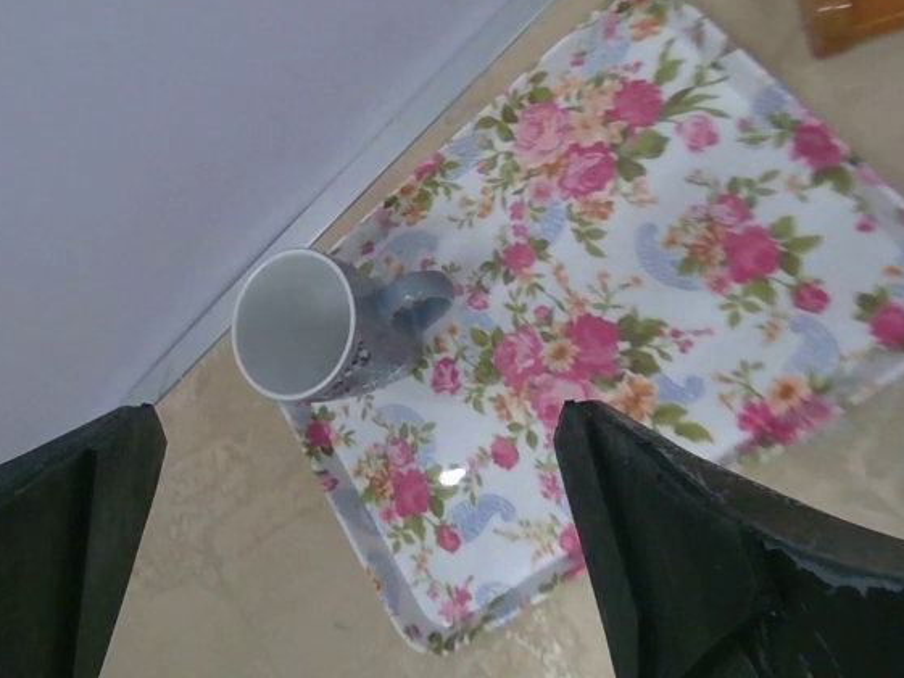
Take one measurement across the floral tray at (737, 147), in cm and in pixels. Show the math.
True span: about 29.7 cm
Opposite edges: (337, 517), (828, 131)
Span in pixels = sqrt((828 - 337)^2 + (517 - 131)^2) = 625 px
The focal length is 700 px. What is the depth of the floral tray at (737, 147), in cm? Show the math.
Distance = focal length * true span / span in pixels = 700 * 29.7 / 625 = 33.3 cm
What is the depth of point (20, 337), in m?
0.40
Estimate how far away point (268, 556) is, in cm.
40.8
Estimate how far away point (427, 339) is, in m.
0.37
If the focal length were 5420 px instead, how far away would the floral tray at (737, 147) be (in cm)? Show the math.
Distance = focal length * true span / span in pixels = 5420 * 29.7 / 625 = 257.6 cm
